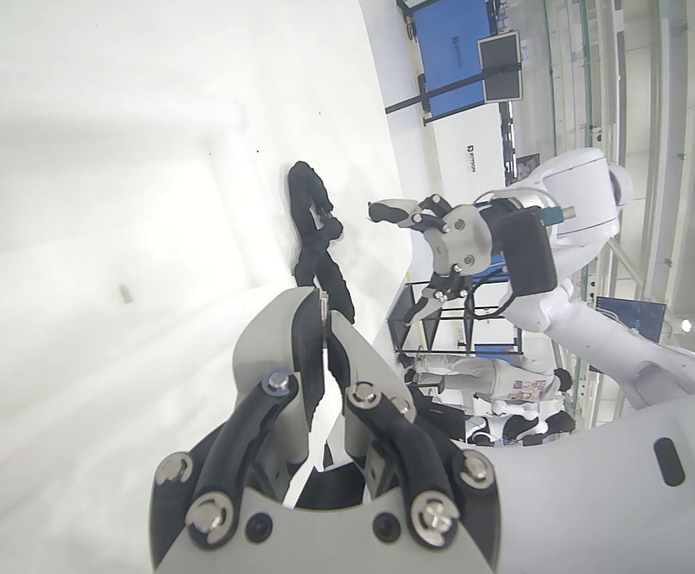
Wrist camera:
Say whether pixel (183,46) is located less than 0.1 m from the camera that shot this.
Nope.
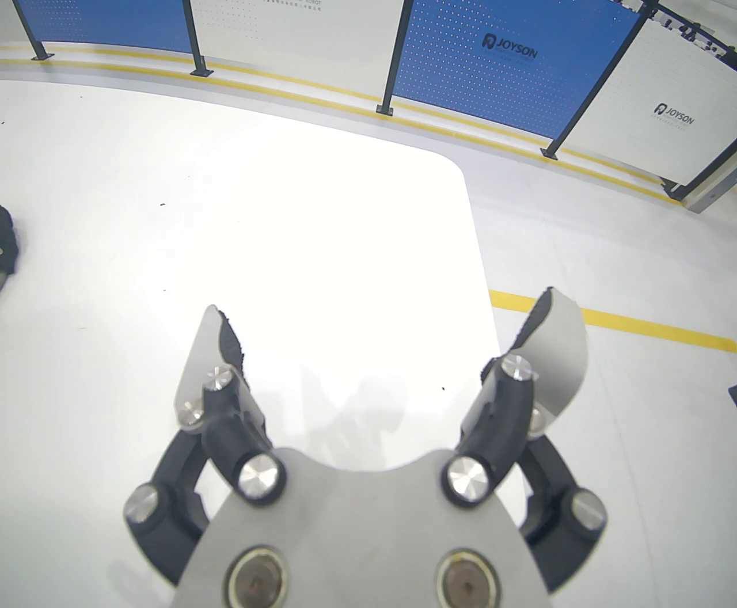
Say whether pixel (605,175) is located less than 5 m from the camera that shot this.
Yep.
